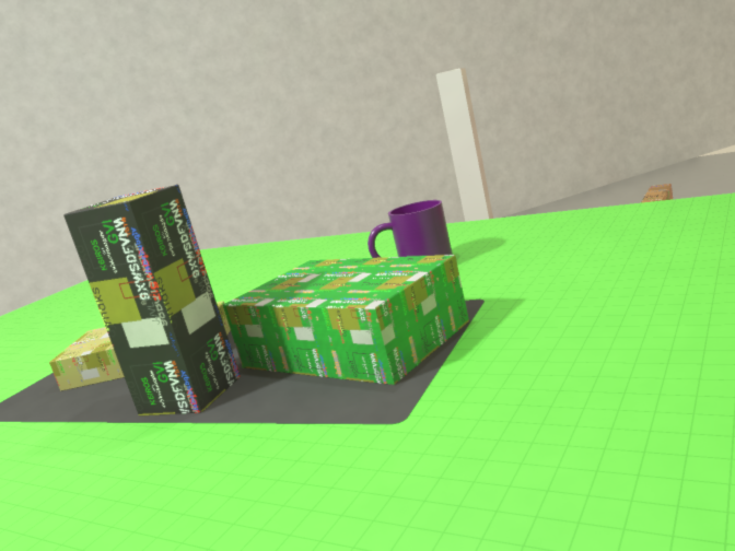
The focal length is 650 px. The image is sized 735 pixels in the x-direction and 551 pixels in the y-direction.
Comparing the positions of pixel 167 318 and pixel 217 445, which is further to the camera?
pixel 167 318

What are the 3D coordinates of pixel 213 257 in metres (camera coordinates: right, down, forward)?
(-0.305, -0.036, 1.301)

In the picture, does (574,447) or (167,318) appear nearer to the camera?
(574,447)

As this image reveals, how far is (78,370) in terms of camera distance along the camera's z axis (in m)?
0.735

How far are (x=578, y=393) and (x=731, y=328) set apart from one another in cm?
14.5

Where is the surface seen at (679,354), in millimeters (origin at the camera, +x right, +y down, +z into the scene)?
(236, 60, 482)

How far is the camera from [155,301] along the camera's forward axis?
566 millimetres

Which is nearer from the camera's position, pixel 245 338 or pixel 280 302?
pixel 280 302

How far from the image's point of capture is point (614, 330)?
1.799 feet

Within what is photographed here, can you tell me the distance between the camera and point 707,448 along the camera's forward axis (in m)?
0.370

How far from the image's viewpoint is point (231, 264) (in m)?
1.199

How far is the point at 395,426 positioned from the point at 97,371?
40.8cm

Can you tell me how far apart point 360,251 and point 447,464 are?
0.651 m

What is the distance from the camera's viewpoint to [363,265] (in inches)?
26.47

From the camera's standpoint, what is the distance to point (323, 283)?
640 millimetres

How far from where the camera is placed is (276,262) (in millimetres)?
1118

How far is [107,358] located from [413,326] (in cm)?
36.7
